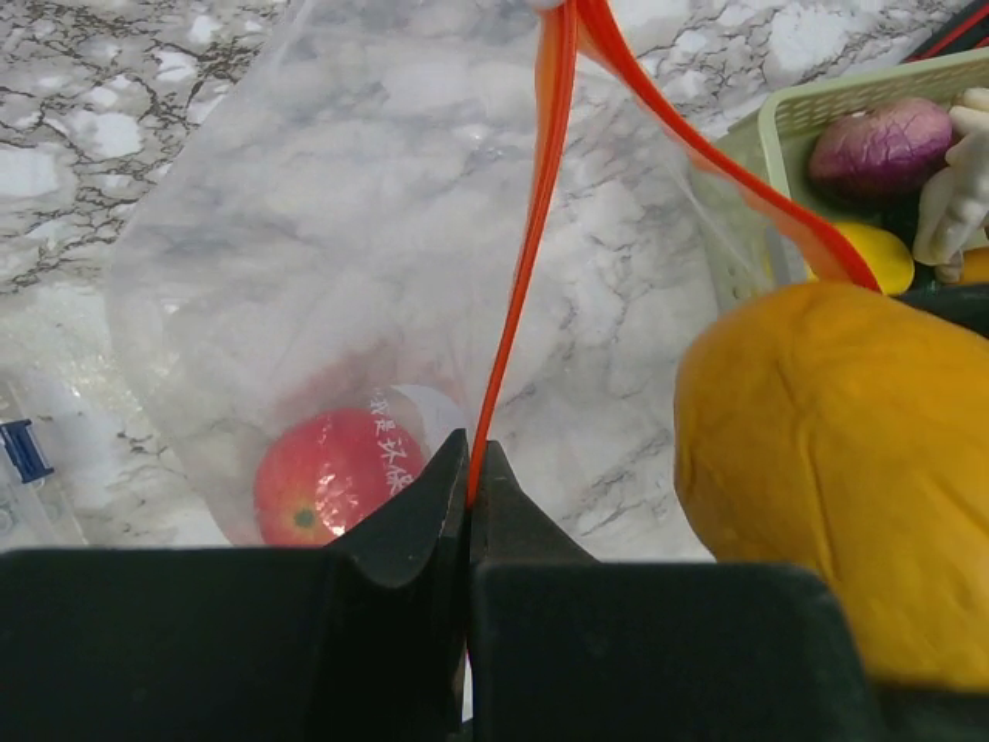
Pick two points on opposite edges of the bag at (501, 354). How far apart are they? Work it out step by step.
Actual size ≈ 32.6 cm
Opposite edges: (235, 88), (645, 498)
Apparent size = √((645 − 235)² + (498 − 88)²) = 580 px
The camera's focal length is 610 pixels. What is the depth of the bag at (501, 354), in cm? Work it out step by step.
Depth = focal length × actual size ÷ apparent size = 610 × 32.6 ÷ 580 = 34.3 cm
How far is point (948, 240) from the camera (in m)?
0.333
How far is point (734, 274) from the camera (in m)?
0.371
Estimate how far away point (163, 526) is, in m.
0.302
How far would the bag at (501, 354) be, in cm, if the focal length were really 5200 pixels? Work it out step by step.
Depth = focal length × actual size ÷ apparent size = 5200 × 32.6 ÷ 580 = 292.3 cm
